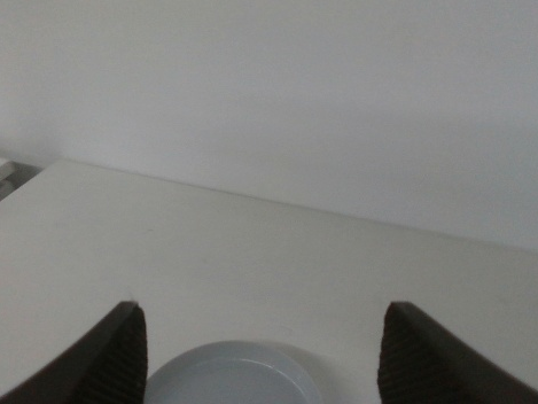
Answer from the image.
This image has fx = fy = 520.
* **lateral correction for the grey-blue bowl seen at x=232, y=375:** left
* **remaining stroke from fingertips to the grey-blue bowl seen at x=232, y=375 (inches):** 13
